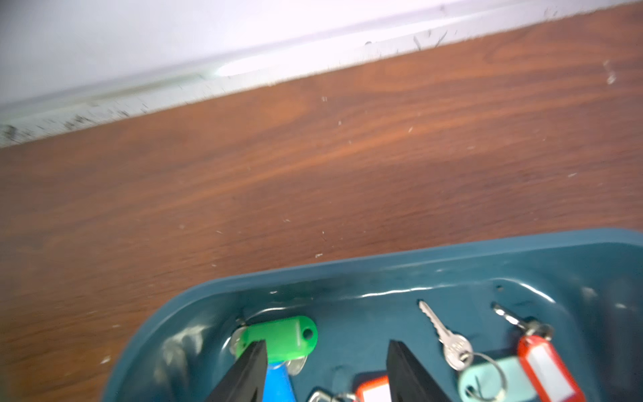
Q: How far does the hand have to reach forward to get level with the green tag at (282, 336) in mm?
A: About 25 mm
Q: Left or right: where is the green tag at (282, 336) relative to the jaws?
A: Left
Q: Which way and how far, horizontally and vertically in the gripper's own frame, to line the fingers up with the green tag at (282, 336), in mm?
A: Left by 23 mm, down by 29 mm
